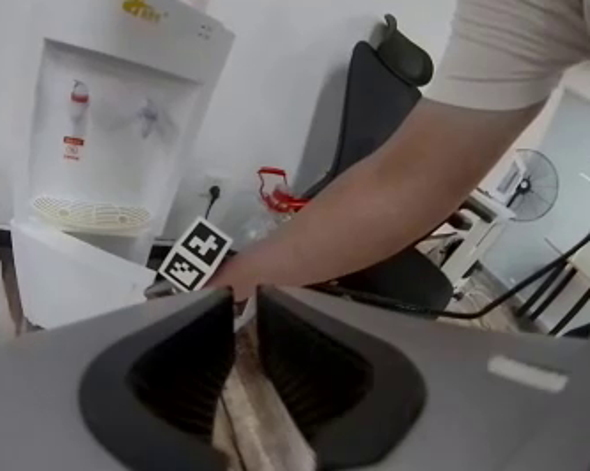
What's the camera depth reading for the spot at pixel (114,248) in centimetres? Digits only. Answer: 48.7
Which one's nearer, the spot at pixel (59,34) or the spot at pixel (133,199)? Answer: spot at pixel (59,34)
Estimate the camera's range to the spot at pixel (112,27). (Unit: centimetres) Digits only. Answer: 21.8
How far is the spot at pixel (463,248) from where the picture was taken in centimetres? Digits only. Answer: 117.9
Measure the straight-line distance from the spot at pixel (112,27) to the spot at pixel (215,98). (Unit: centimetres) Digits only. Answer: 45.4
